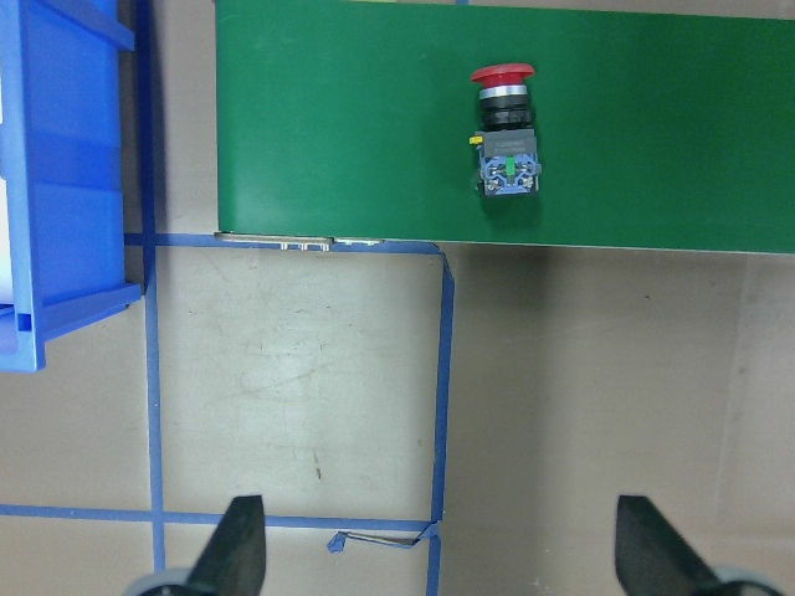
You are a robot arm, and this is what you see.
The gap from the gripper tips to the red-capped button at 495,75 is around 28.2 cm.
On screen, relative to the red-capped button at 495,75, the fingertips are lower.
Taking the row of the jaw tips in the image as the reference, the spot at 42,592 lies below it.
